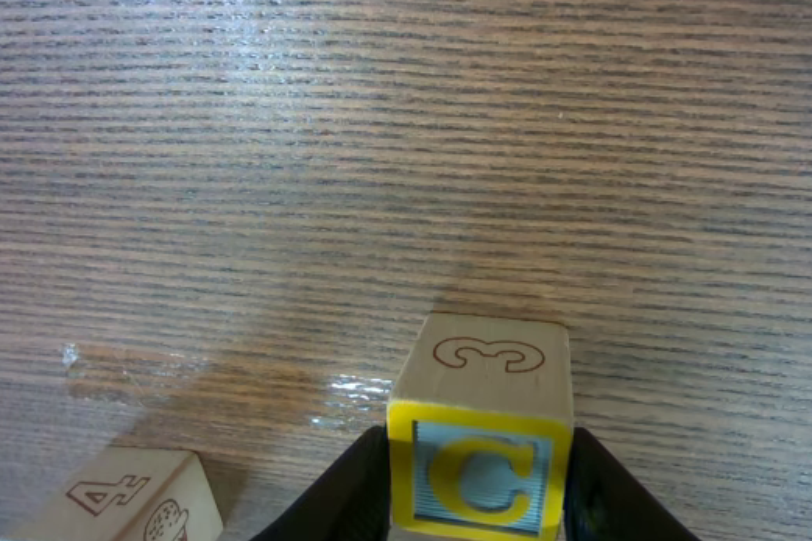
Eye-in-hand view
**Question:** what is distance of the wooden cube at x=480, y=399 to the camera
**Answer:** The camera is 82 millimeters from the wooden cube at x=480, y=399.

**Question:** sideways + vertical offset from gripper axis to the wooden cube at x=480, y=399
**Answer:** You'd go 1 millimeter right and 17 millimeters up.

